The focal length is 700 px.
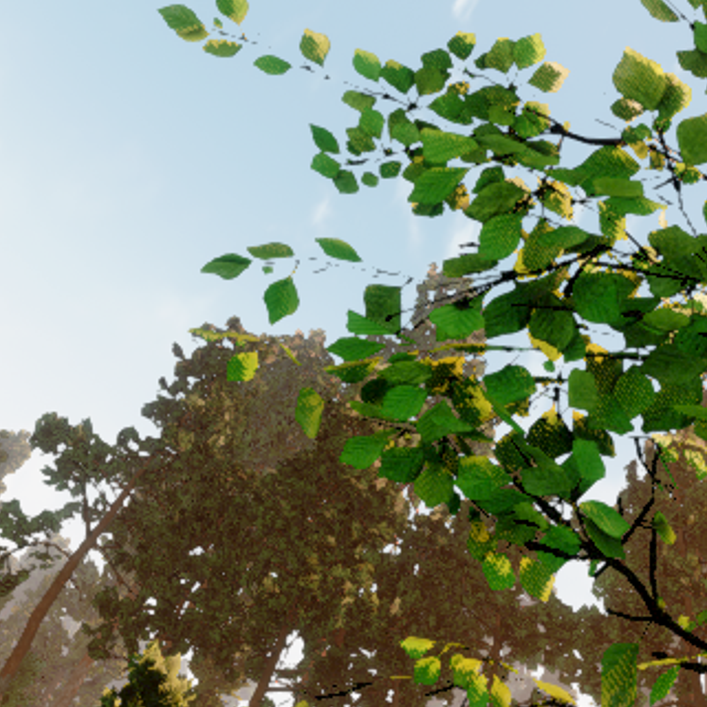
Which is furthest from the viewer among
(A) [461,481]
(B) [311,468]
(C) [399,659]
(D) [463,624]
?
(B) [311,468]

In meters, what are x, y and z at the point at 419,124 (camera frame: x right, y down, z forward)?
(0.36, -1.19, 3.66)

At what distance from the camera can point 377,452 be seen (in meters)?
3.52

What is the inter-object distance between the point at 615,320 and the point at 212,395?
4782 cm

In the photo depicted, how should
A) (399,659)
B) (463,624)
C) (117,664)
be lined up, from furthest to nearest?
(117,664) → (463,624) → (399,659)

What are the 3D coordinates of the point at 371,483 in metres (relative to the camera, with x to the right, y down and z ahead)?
(1.16, 7.55, 40.72)

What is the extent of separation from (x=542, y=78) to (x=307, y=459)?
3683 centimetres

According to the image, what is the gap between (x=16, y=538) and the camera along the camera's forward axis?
43.3 meters

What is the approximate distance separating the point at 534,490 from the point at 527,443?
39 cm

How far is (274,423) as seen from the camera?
214ft

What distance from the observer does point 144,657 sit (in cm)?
1652

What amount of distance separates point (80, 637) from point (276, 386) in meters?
32.6

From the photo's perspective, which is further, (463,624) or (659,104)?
(463,624)

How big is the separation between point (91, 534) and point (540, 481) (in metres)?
45.7

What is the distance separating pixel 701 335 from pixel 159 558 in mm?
39802

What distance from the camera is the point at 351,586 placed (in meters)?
34.7

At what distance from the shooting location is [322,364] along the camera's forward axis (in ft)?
245

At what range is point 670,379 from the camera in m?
3.39

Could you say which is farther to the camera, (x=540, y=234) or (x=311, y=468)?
(x=311, y=468)

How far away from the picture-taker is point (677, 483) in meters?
40.6

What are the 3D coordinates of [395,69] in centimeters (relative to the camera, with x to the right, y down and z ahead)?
(22, -142, 354)

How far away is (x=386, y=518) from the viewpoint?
41.7m
